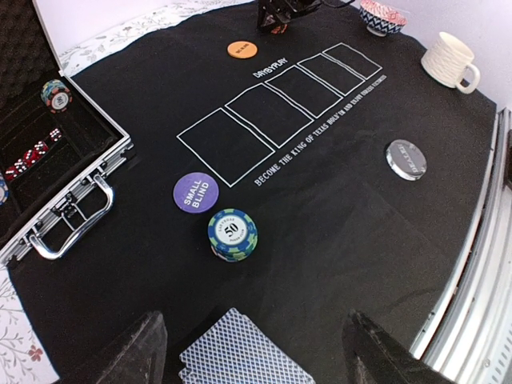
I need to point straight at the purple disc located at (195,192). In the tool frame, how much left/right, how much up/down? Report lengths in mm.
60 mm left / 34 mm down
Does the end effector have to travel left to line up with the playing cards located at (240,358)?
yep
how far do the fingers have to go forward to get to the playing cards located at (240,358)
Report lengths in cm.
4.6 cm
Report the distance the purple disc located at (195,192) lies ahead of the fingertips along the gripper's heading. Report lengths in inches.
7.2 in
